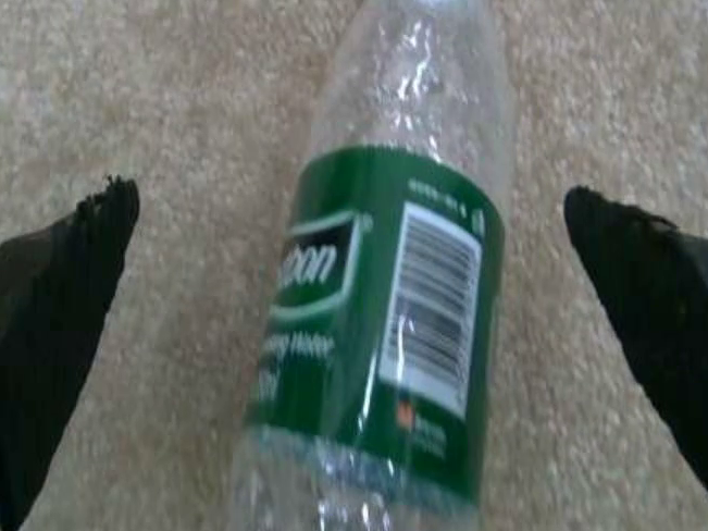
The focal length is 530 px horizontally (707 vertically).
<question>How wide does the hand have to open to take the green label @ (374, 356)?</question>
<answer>2.0 inches</answer>
